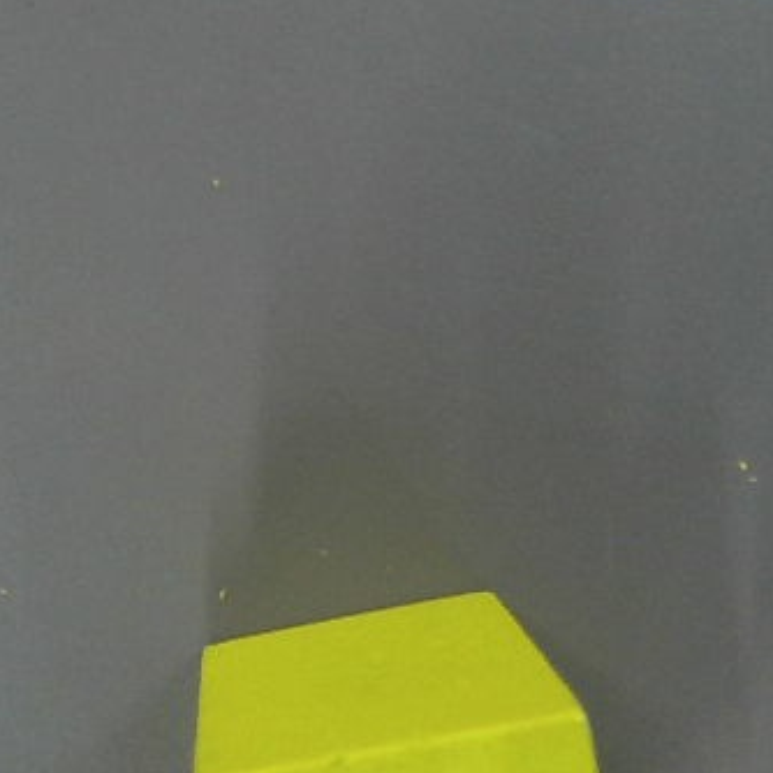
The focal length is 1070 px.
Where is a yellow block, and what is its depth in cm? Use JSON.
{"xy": [415, 713], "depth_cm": 14.6}
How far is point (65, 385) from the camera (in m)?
0.184
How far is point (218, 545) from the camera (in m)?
0.185
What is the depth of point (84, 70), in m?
0.183
